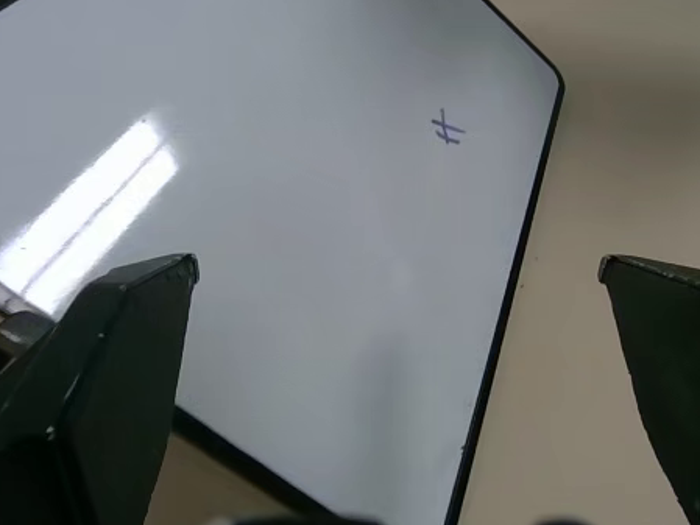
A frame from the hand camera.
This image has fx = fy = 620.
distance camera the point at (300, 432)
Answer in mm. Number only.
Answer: 171
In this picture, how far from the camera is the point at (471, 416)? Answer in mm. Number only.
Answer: 207
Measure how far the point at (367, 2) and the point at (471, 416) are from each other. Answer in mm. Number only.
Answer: 174
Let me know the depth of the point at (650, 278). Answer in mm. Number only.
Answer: 90
